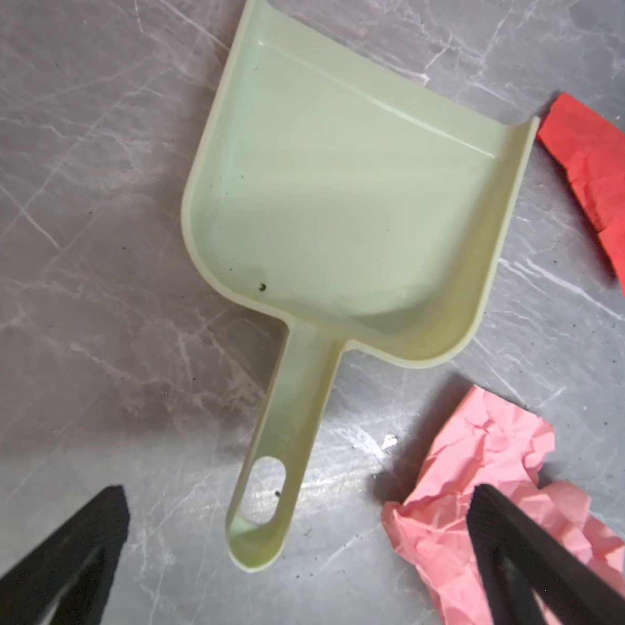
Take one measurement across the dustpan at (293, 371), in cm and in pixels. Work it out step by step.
Real span ≈ 18.8 cm
Endpoints: (232, 556), (392, 72)
Span in the image = √((392 − 232)² + (556 − 72)²) = 510 px
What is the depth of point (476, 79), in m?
0.16
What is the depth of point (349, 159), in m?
0.15
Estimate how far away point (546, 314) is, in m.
0.17
